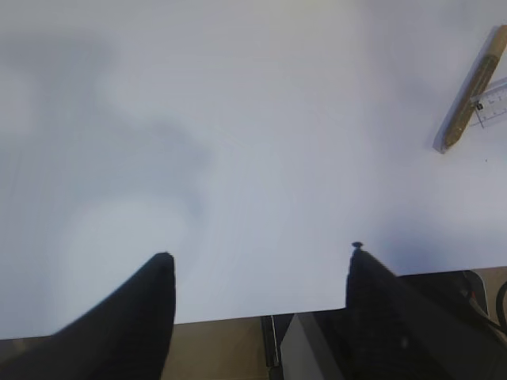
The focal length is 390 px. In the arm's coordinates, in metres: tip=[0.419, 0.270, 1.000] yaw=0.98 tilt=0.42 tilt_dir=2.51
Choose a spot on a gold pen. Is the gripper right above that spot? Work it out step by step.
Gold pen: at (470, 91)
Where the gripper would land: (251, 225)
Offset right in the image: about 0.196 m
Offset up in the image: about 0.123 m
Image right, in the arm's axes = (cos(yaw), sin(yaw)) = (cos(0.98), sin(0.98)) = (0.557, 0.830)
Image up, in the arm's axes = (-sin(yaw), cos(yaw)) = (-0.830, 0.557)
Move = offset right * image right + offset up * image up = 0.196 * (0.557, 0.830) + 0.123 * (-0.830, 0.557) = (0.007, 0.231) m
Target = tip + move = (0.419, 0.270) + (0.007, 0.231) = (0.426, 0.501) m
Length of the move = sqrt(0.007^2 + 0.231^2) = 0.231 m
Lined up (within 0.02 m)? 0.231 >= 0.02, so no
